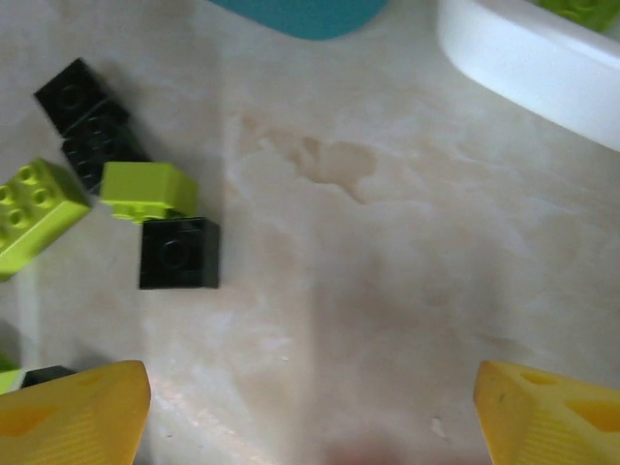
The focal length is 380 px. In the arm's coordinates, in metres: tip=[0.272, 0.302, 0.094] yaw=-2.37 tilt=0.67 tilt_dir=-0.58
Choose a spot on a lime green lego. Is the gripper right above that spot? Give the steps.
Lime green lego: at (142, 191)
Where the gripper would land: (342, 350)
Offset right in the image ≈ -0.084 m
Offset up in the image ≈ 0.070 m
Image right, in the arm's axes = (cos(yaw), sin(yaw)) = (cos(-2.37), sin(-2.37)) = (-0.717, -0.697)
Image up, in the arm's axes = (-sin(yaw), cos(yaw)) = (0.697, -0.717)
Move = offset right × image right + offset up × image up = -0.084 × (-0.717, -0.697) + 0.070 × (0.697, -0.717) = (0.109, 0.008) m
Goal = tip + move = (0.272, 0.302) + (0.109, 0.008) = (0.381, 0.310) m
Length of the move = √(0.109² + 0.008²) = 0.109 m
Lined up (within 0.02 m)? 0.109 ≥ 0.02, so no
